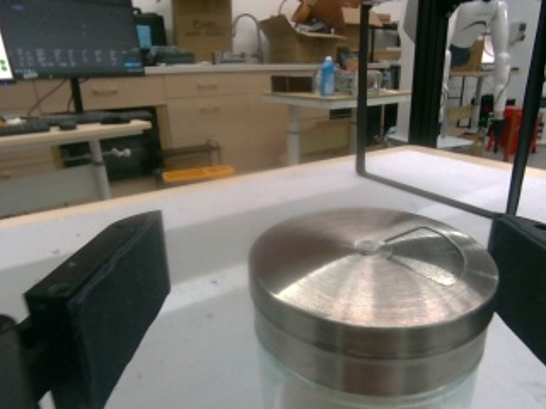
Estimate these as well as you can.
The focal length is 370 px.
Q1. How far back from the lens is the spot at pixel (x=142, y=120)? Report lengths in meters.
A1. 1.39m

Q2. How far back from the lens is the spot at pixel (x=48, y=109)? Report lengths in meters.
A2. 1.91m

Q3. How far back from the lens is the spot at pixel (x=67, y=36)? Report lengths in meters.
A3. 1.38m

Q4. How far back from the lens is the spot at pixel (x=169, y=154)? Report lengths in meters.
A4. 2.28m

Q5. How far back from the lens is the spot at pixel (x=137, y=167)? Report lengths in meters.
A5. 2.21m

Q6. How far back from the lens is the spot at pixel (x=314, y=149)? Report lengths in meters.
A6. 2.50m

Q7. At what distance from the camera does the spot at pixel (x=340, y=155) appear? Report lengths in meters.
A7. 2.61m

Q8. What's the straight distance from the spot at pixel (x=340, y=155) over to the spot at pixel (x=67, y=36)? Report lengths in meters.
A8. 1.77m

